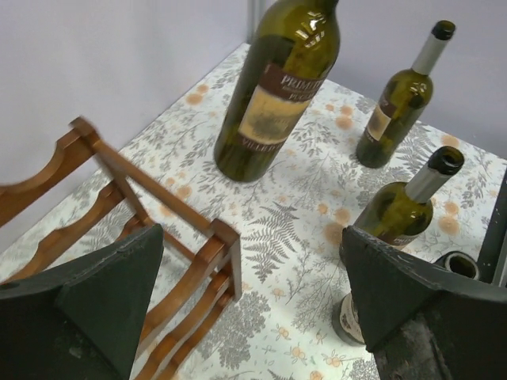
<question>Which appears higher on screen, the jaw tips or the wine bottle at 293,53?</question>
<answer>In the 2D image, the wine bottle at 293,53 appears higher than the jaw tips.</answer>
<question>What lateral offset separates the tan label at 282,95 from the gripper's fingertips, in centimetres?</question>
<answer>About 2.5 cm right, I think.</answer>
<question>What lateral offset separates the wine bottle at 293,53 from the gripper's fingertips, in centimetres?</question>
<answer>About 3.1 cm right, I think.</answer>
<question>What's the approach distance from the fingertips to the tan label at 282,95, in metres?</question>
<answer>0.155 m or so.</answer>
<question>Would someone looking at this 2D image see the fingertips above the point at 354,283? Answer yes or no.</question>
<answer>Yes.</answer>
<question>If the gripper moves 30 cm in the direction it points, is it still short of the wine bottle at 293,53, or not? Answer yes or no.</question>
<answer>No.</answer>
